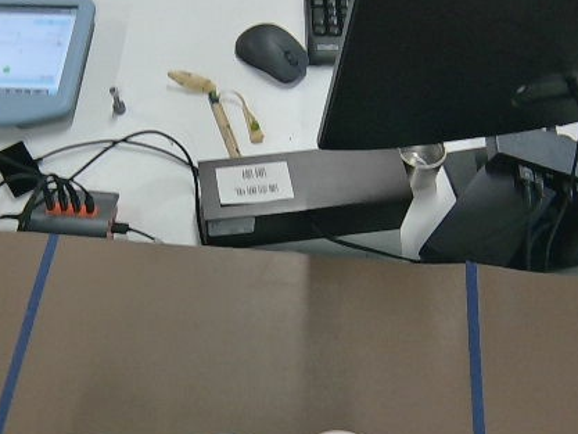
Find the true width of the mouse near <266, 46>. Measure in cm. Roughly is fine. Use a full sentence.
Measured across, the mouse near <266, 46> comes to 6 centimeters.
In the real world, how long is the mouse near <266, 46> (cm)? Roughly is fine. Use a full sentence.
Based on the photo, the length of the mouse near <266, 46> is estimated at 10 centimeters.
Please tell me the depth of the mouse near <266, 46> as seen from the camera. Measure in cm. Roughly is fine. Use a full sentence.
The camera is separated from the mouse near <266, 46> by 84 centimeters.
